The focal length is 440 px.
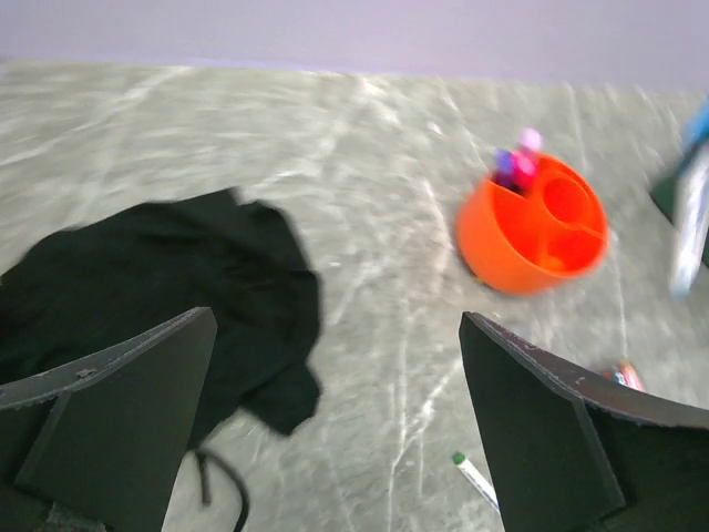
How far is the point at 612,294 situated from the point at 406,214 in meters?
0.30

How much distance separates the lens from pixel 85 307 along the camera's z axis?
34.5 centimetres

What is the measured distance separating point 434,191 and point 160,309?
0.35 meters

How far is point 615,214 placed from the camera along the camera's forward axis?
621mm

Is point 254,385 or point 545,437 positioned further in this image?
point 254,385

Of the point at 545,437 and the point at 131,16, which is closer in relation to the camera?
the point at 545,437

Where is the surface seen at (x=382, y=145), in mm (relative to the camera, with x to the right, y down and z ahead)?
(38, -157, 553)

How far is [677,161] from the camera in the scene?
2.312 feet

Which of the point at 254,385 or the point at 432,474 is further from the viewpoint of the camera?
the point at 432,474

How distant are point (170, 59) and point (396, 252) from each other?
0.35 m

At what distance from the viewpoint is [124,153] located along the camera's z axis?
458 mm

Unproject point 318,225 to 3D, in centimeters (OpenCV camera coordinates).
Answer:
(-3.9, -4.9, 48.8)

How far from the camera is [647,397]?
0.256 feet

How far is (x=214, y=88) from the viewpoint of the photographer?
518 millimetres

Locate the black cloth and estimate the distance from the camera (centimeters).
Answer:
[167, 278], 35.8 centimeters

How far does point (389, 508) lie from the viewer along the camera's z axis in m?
0.40

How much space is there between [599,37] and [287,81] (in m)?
0.46

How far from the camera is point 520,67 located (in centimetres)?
64.8
